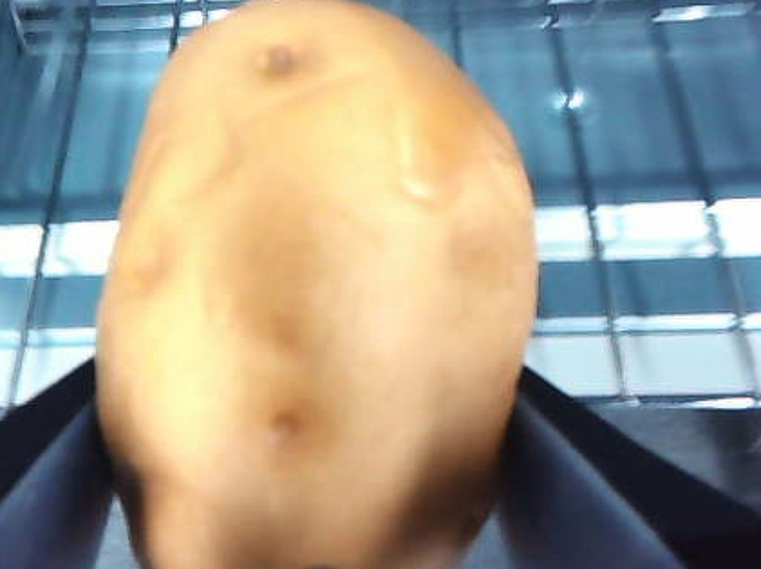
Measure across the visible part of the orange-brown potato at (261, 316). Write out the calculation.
True size ≈ 5.1 cm
Endpoints: (105, 280), (518, 376)
Size in the image = √((518 - 105)² + (376 - 280)²) = 424 px
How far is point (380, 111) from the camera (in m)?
0.088
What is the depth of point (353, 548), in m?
0.087
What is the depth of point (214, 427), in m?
0.084
